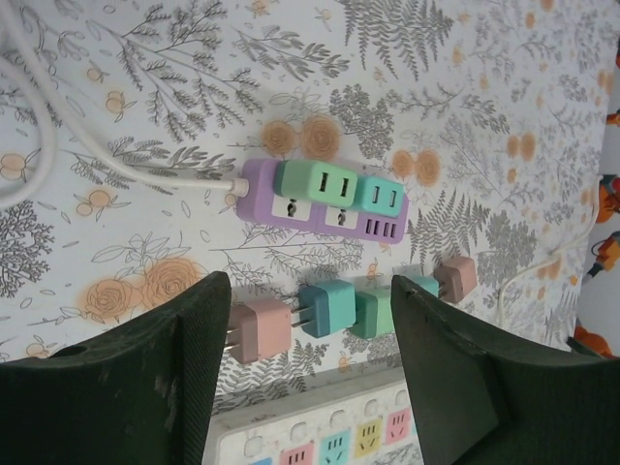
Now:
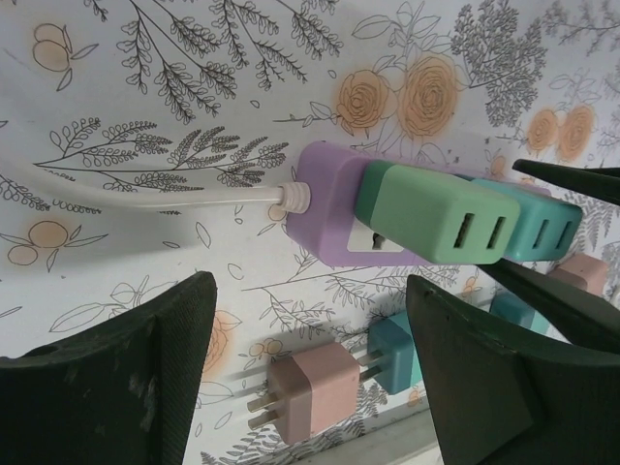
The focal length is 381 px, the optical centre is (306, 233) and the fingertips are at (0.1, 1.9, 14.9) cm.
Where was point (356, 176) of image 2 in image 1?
[274, 168]
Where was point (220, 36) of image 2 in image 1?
[197, 100]
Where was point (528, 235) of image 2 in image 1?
[369, 195]
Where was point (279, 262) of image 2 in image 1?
[232, 233]
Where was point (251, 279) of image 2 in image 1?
[215, 243]
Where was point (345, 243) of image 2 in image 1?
[270, 210]
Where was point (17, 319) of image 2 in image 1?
[75, 249]
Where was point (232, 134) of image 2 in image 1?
[203, 150]
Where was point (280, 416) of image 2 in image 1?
[237, 343]
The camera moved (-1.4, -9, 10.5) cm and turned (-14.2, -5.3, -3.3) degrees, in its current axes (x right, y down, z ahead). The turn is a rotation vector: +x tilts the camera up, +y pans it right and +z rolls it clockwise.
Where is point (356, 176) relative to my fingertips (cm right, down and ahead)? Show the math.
Same point in image 1: (274, 168)
Lens distortion: small
Corrected for the turn = (274, 168) rotated by (14.2, 5.3, 3.3) degrees = (315, 64)
Disparity in y = 64 - 176 = -112 px
Pixels from centre = 64 - 233 = -169 px
Depth = (focal length * move down - pixels from centre * move ahead) / disparity = (381 * (-9) - (-169) * 10.5) / (-112) = (-3429 - (-1774.5)) / (-112) = -1654.5 / (-112) = 14.8 cm
Right of the camera = (x - centre x) * depth / focal length = (356 - 306) * 14.8 / 381 = 1.9 cm
Down from the camera = (y - centre y) * depth / focal length = (176 - 233) * 14.8 / 381 = -2.2 cm
From the fingertips = (right, down, depth) - fingertips = (1.9, -2.2, 14.8) - (0.1, 1.9, 14.9) = (1.8, -4.1, -0.1) cm
Between the fingers? no
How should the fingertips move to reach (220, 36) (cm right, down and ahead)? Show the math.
Same point in image 1: (197, 100)
Lens distortion: small
Corrected for the turn = (197, 100) rotated by (14.2, 5.3, 3.3) degrees = (234, -20)
Disparity in y = -20 - 36 = -56 px
Pixels from centre = -20 - 233 = -253 px
Depth = (focal length * move down - pixels from centre * move ahead) / disparity = (381 * (-9) - (-253) * 10.5) / (-56) = (-3429 - (-2656.5)) / (-56) = -772.5 / (-56) = 13.8 cm
Right of the camera = (x - centre x) * depth / focal length = (220 - 306) * 13.8 / 381 = -3.1 cm
Down from the camera = (y - centre y) * depth / focal length = (36 - 233) * 13.8 / 381 = -7.1 cm
From the fingertips = (right, down, depth) - fingertips = (-3.1, -7.1, 13.8) - (0.1, 1.9, 14.9) = (-3.2, -9.0, -1.1) cm
Between the fingers? no
